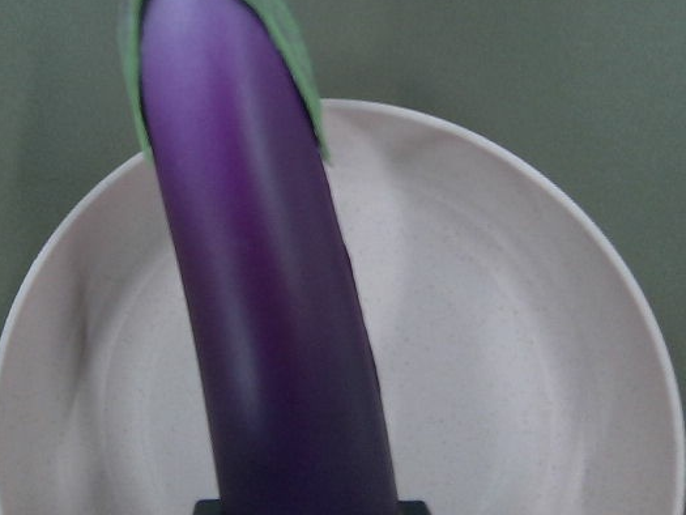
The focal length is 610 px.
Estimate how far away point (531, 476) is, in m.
0.191
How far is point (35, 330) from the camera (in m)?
0.189
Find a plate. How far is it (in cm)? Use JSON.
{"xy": [529, 333], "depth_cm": 19.1}
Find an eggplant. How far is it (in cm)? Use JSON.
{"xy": [256, 281], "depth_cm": 11.5}
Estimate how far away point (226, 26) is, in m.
0.120
